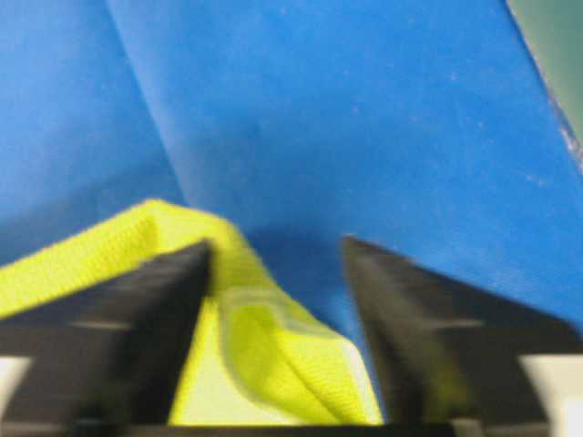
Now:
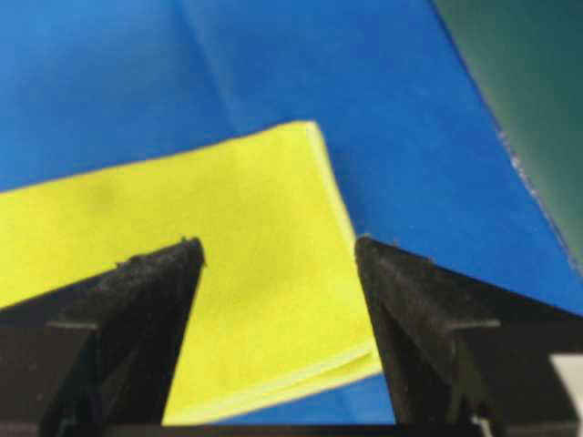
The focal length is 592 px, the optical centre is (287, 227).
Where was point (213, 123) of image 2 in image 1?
[148, 146]
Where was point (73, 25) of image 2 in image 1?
out of view
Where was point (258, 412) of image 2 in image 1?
out of view
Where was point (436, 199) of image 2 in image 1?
[475, 249]
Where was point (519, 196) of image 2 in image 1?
out of view
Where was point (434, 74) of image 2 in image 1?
[472, 49]
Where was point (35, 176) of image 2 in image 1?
out of view
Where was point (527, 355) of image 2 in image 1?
on the gripper
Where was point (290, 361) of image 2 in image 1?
out of view
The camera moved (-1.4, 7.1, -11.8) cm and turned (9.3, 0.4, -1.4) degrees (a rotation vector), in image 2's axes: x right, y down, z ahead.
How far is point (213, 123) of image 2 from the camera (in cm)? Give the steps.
Same point in image 1: (148, 146)
Lens distortion: small
Without the rotation = (148, 146) rotated by (-9.3, -0.4, 1.4) degrees = (146, 239)
Parallax in y = 239 - 123 = 116 px
Pixels from centre = 239 - 227 = 12 px
Depth = (focal length * move down - pixels from centre * move ahead) / parallax = (592 * 7.1 - 12 * (-11.8)) / 116 = (4203.2 - (-141.6)) / 116 = 4344.8 / 116 = 37.5 cm
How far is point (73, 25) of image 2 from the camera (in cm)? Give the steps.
Same point in image 1: out of view, so can't triangulate
Depth by eye ~ 38.6 cm
